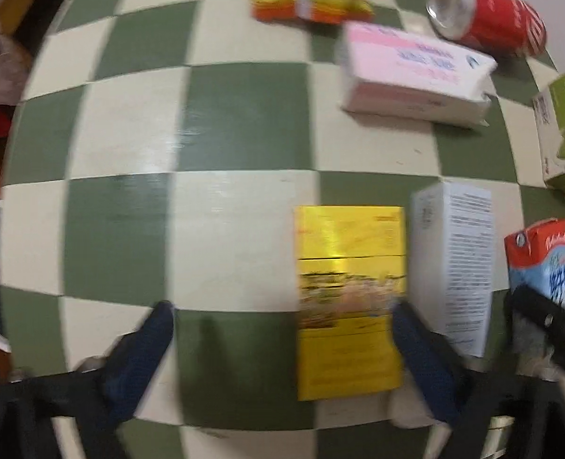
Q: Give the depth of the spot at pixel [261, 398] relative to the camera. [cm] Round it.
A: 15 centimetres.
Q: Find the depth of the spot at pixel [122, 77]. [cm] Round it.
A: 17 centimetres.
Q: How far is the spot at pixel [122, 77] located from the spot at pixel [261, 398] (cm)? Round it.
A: 24 centimetres.
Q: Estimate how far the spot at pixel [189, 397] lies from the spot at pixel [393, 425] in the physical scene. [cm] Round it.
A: 14 centimetres.
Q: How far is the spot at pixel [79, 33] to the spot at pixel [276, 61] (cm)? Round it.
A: 20 centimetres.
